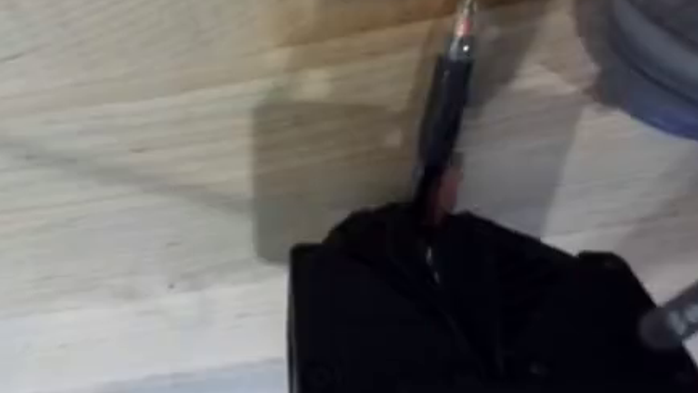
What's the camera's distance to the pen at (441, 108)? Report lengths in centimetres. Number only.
18.3
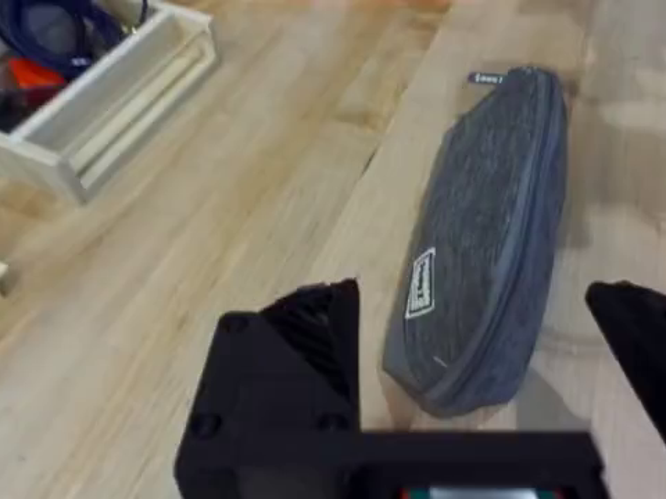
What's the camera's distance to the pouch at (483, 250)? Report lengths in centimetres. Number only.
22.9
